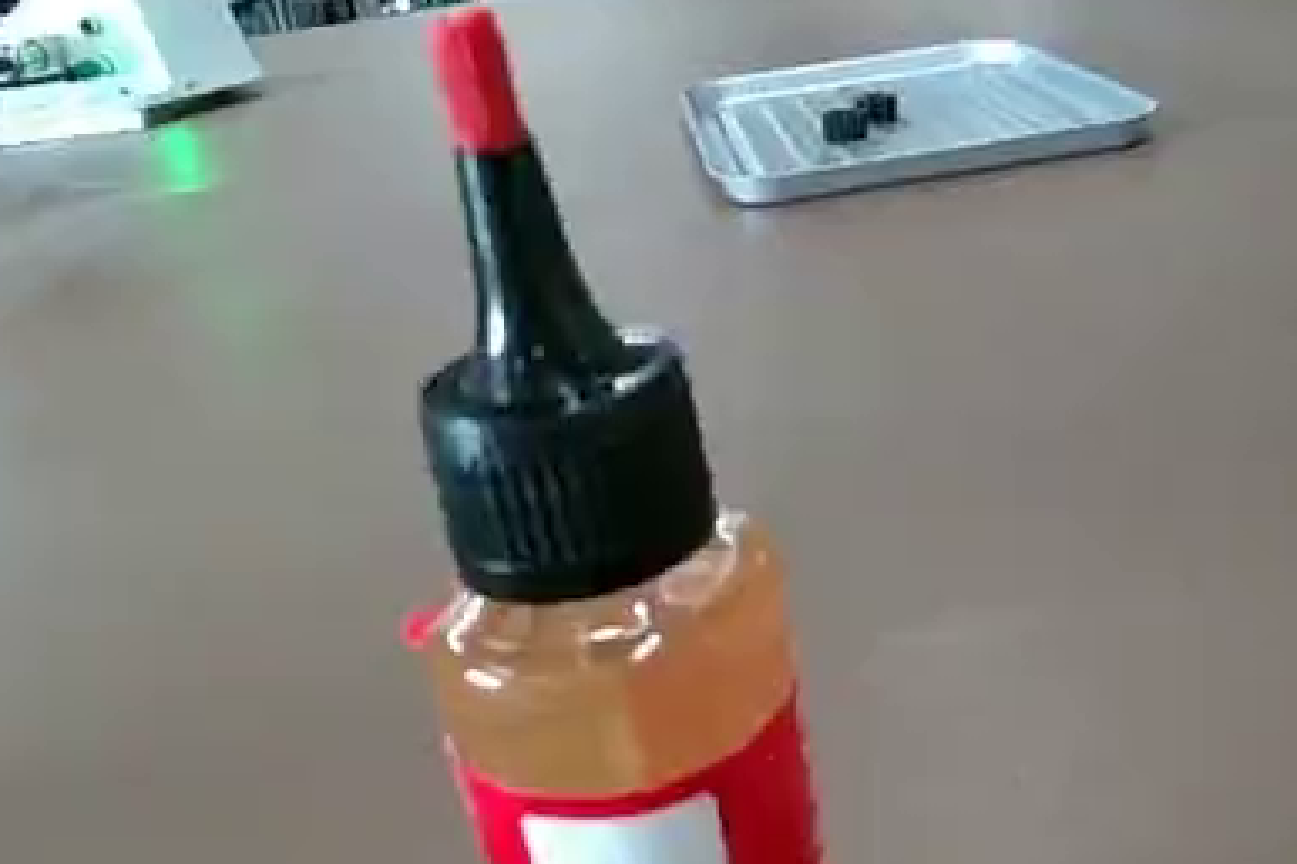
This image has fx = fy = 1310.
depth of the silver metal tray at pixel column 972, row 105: 26.0 inches.
